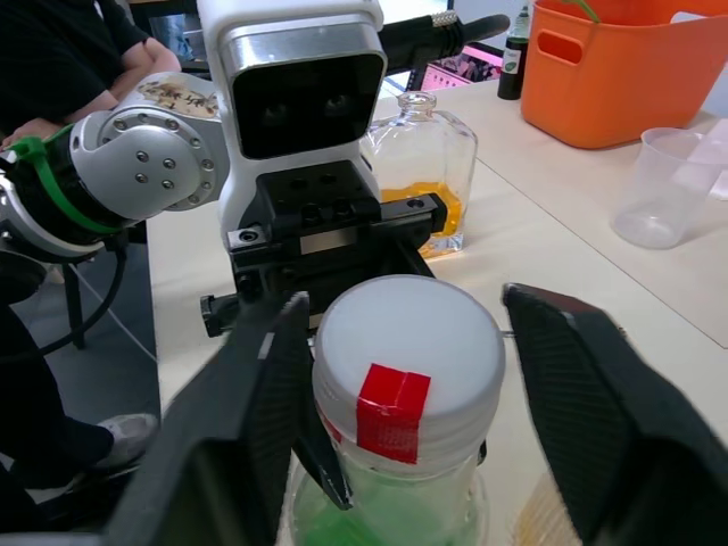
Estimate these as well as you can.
farther of the spot at pixel (x=309, y=197) and the spot at pixel (x=140, y=112) = The spot at pixel (x=140, y=112)
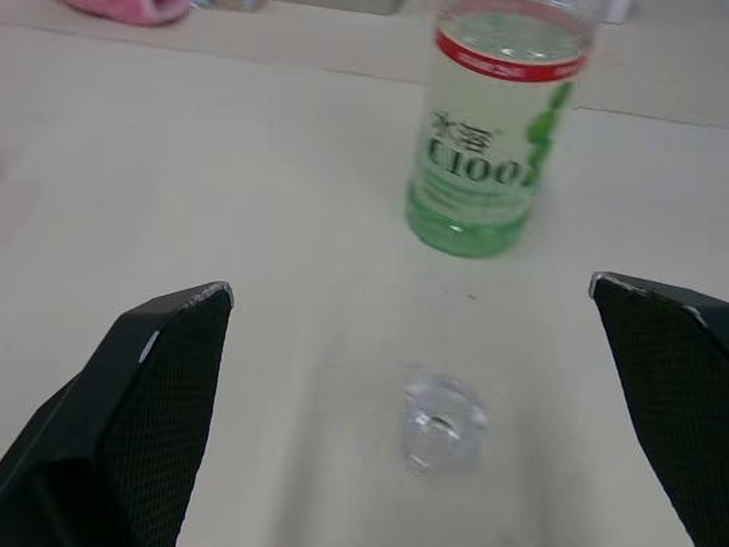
farther of the spot at pixel (x=629, y=287) and the spot at pixel (x=516, y=93) = The spot at pixel (x=516, y=93)
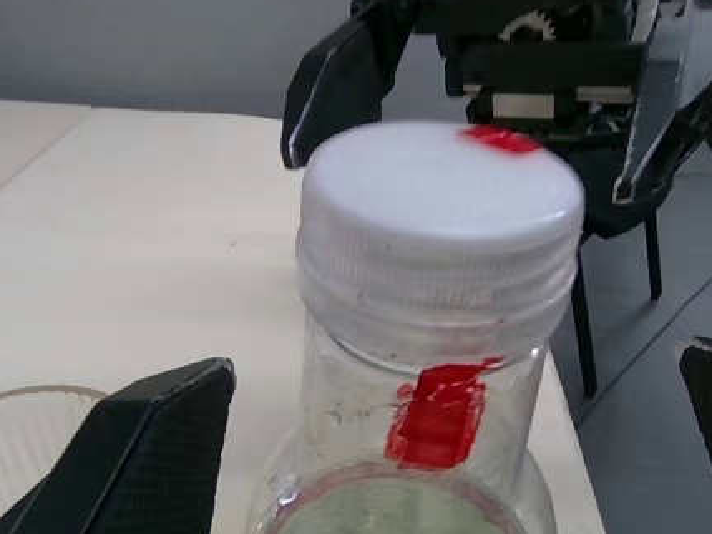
farther of the spot at pixel (x=404, y=161) and the spot at pixel (x=541, y=87) = The spot at pixel (x=541, y=87)
